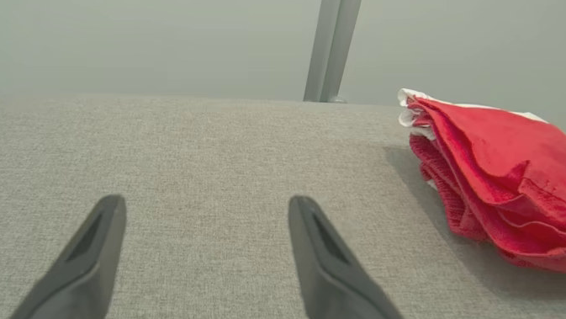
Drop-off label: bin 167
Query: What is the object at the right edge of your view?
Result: It is a folded piece of red fabric with some white edging.
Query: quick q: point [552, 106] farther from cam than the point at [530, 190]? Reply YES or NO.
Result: YES
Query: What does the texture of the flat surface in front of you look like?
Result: It has a fine, speckled, woven-looking texture.
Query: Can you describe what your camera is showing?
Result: My two gripper fingers are over a speckled greyish-beige surface, with a folded red and white cloth item on the right and a pale wall or panel with a grey post behind.
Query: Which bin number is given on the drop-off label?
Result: The label gives bin 167.
